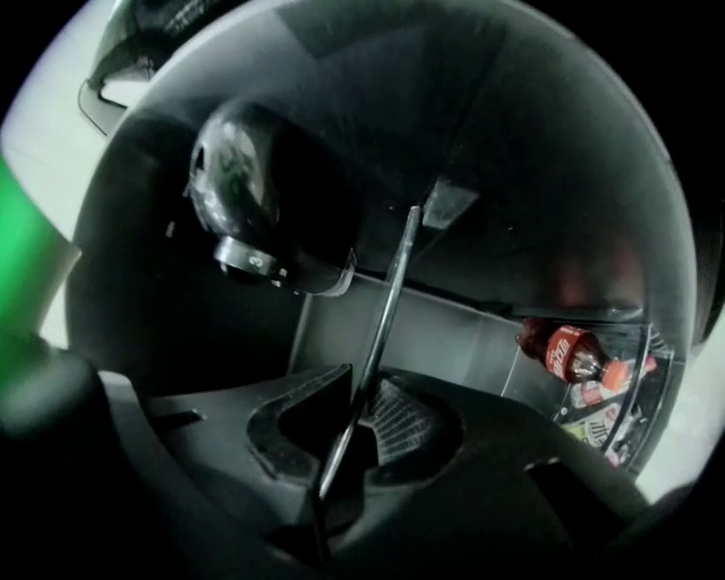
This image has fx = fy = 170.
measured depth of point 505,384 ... 23.1 cm
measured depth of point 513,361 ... 23.2 cm
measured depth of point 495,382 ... 24.8 cm
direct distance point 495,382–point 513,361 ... 5.2 cm
